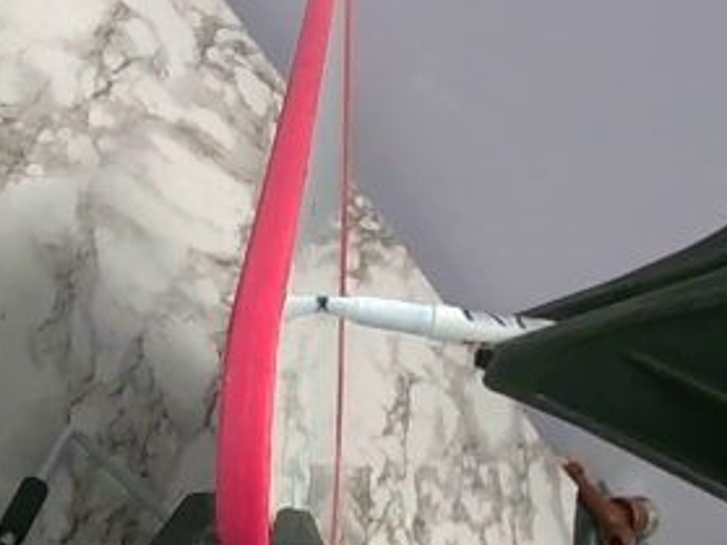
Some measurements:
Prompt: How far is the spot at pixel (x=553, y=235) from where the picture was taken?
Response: About 34.3 in.

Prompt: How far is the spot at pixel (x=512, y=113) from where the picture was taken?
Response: About 33.4 in.

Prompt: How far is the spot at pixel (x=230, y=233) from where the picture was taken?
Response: About 24.3 in.

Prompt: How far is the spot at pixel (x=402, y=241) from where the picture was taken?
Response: About 35.2 in.

